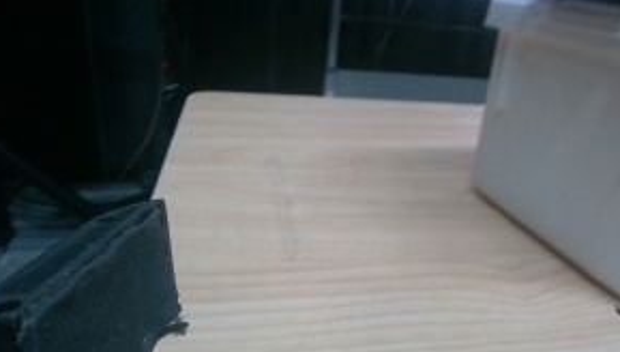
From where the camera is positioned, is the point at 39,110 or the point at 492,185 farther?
the point at 39,110

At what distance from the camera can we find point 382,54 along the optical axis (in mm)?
1850

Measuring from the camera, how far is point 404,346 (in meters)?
0.192

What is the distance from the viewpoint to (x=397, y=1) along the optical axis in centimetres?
176.7

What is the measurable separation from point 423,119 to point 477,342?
35.3 centimetres

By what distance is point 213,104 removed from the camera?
50.7cm

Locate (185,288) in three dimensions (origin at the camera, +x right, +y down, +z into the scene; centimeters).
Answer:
(-5.8, 5.3, 22.4)

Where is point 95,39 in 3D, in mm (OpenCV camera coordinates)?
(-605, -386, 1418)

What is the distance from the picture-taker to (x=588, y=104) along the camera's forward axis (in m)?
0.234

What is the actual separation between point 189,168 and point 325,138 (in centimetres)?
13.3

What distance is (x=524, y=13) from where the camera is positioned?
268mm

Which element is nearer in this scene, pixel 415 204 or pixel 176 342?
pixel 176 342

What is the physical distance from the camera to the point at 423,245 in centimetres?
26.9

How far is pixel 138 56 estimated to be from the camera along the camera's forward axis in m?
1.456

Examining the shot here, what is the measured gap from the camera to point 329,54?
68.38 inches

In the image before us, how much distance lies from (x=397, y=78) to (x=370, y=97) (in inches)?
5.15

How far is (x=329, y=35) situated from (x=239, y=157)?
4.690ft

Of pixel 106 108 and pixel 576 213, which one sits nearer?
pixel 576 213

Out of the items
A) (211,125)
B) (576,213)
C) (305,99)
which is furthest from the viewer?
(305,99)

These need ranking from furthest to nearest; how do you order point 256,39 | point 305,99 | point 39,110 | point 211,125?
point 256,39, point 39,110, point 305,99, point 211,125

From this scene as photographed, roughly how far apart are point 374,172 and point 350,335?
0.614ft

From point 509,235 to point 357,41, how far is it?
1.611 metres

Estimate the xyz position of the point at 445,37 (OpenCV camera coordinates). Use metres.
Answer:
(0.541, -0.550, 1.840)
